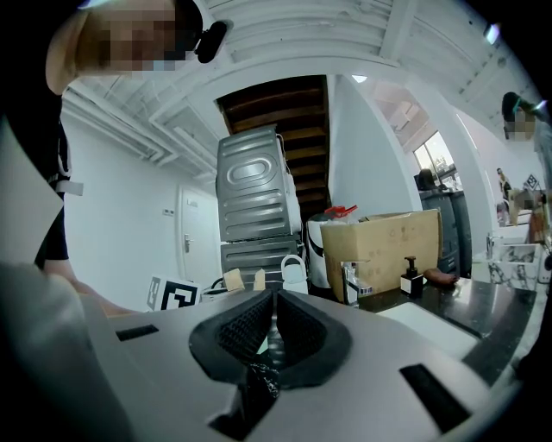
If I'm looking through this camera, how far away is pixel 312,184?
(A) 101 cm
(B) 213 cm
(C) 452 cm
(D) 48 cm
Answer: B
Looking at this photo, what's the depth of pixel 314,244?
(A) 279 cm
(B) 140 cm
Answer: B
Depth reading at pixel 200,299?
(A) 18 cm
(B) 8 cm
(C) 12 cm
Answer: A
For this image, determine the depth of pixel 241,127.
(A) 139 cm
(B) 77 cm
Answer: A
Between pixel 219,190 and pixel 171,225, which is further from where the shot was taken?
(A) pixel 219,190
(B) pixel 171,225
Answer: B
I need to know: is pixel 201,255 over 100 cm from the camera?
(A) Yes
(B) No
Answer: A
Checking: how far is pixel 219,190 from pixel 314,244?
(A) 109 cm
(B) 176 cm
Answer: A
